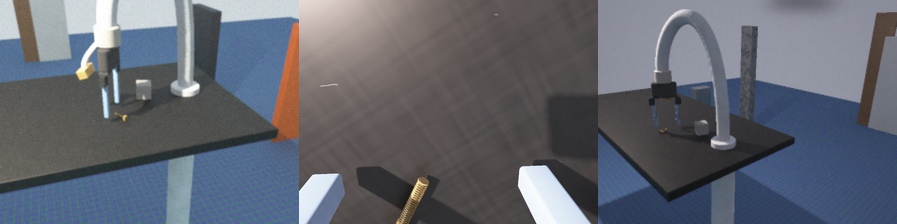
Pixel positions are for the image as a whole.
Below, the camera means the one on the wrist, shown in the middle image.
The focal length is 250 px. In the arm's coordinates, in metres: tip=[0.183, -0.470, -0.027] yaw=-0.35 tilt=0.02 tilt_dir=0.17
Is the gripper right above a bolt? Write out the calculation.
Bolt: pixel (413, 200)
Where the gripper would land: (432, 157)
Offset right in the image ≈ -0.010 m
Offset up in the image ≈ -0.017 m
Image right, in the arm's axes = (cos(yaw), sin(yaw)) = (cos(-0.35), sin(-0.35)) = (0.939, -0.343)
Image up, in the arm's axes = (-sin(yaw), cos(yaw)) = (0.343, 0.939)
Move = offset right · image right + offset up · image up = -0.010 · (0.939, -0.343) + (-0.017) · (0.343, 0.939) = (-0.015, -0.013) m
New position = tip + move = (0.183, -0.470) + (-0.015, -0.013) = (0.168, -0.483) m
Length of the move = √((-0.015)² + (-0.013)²) = 0.01985 m
Lined up (within 0.02 m)? 0.01985 < 0.02, so yes
